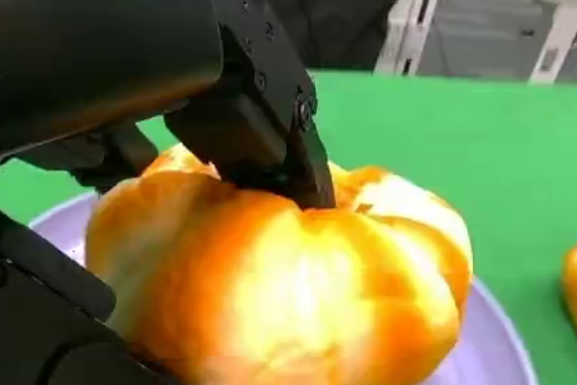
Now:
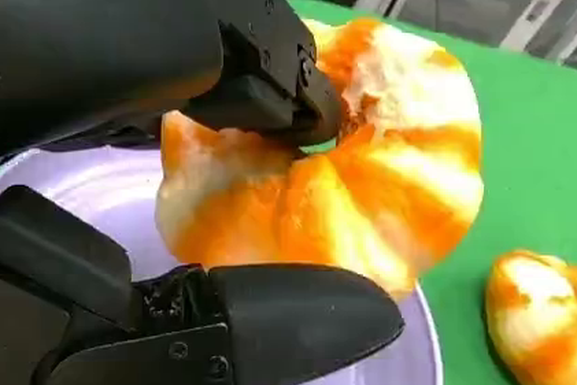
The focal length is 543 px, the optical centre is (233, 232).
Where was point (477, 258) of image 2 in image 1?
[542, 263]
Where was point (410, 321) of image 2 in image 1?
[480, 325]
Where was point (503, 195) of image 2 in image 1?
[558, 202]
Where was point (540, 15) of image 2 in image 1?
[554, 64]
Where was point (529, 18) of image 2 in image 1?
[543, 68]
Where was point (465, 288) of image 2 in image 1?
[541, 296]
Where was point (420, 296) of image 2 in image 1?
[484, 295]
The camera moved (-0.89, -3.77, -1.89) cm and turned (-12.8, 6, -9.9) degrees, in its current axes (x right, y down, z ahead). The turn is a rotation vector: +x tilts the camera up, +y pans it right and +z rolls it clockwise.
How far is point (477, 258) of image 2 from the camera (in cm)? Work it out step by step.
In image 1: (542, 263)
Lens distortion: small
With the camera's turn undone = (542, 263) rotated by (12.8, -6, 9.9) degrees = (472, 189)
Disparity in y = 189 - 258 = -69 px
Pixels from centre = 189 - 232 = -43 px
Depth = (focal length · move down - pixels from centre · move ahead) / disparity = (543 · (-3.77) - (-43) · (-1.89)) / (-69) = (-2047.11 - 81.27) / (-69) = -2128.38 / (-69) = 30.8 cm
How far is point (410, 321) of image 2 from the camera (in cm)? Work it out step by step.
In image 1: (480, 325)
Lens distortion: small
With the camera's turn undone = (480, 325) rotated by (12.8, -6, 9.9) degrees = (402, 236)
Disparity in y = 236 - 321 = -85 px
Pixels from centre = 236 - 232 = 4 px
Depth = (focal length · move down - pixels from centre · move ahead) / disparity = (543 · (-3.77) - 4 · (-1.89)) / (-85) = (-2047.11 - (-7.56)) / (-85) = -2039.55 / (-85) = 24.0 cm
